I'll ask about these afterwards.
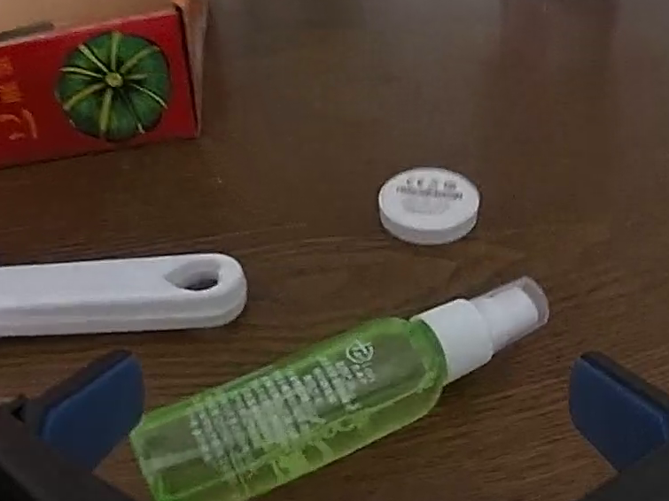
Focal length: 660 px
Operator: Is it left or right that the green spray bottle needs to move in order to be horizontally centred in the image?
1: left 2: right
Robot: 2: right
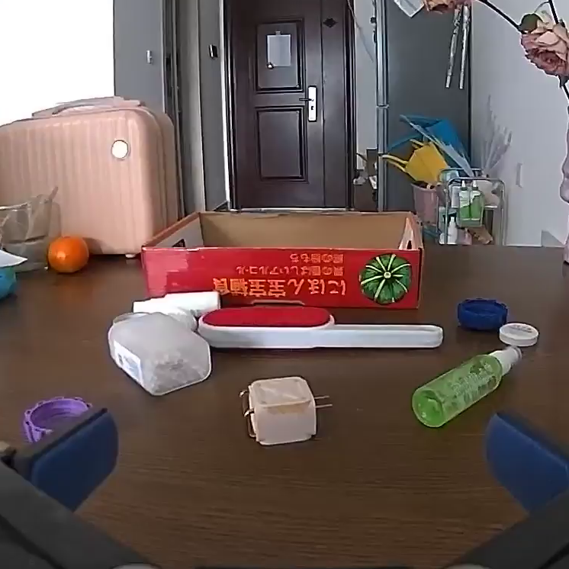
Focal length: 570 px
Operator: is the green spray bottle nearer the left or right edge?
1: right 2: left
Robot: 1: right
